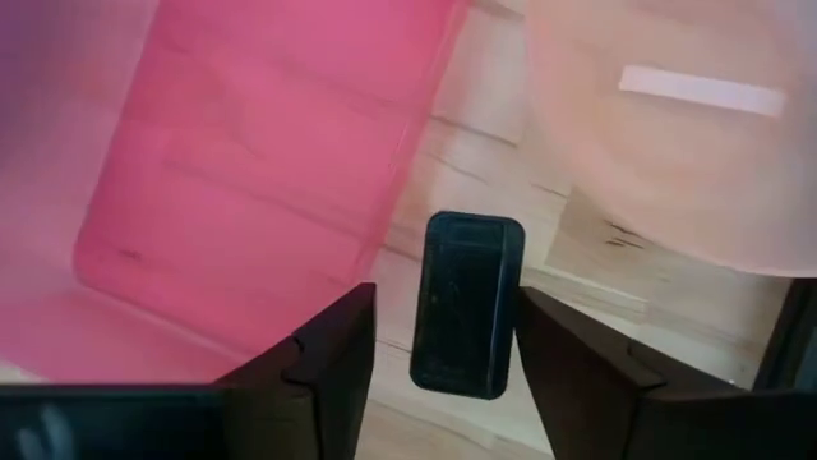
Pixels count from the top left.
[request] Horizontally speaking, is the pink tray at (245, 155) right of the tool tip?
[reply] Nope.
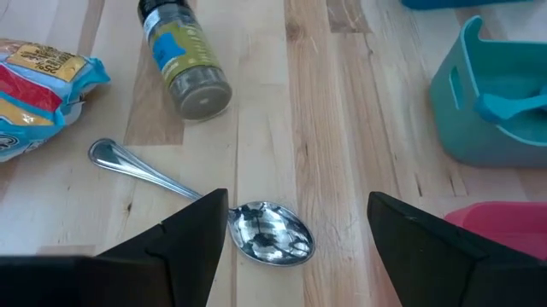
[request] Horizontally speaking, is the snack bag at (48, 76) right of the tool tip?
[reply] Nope.
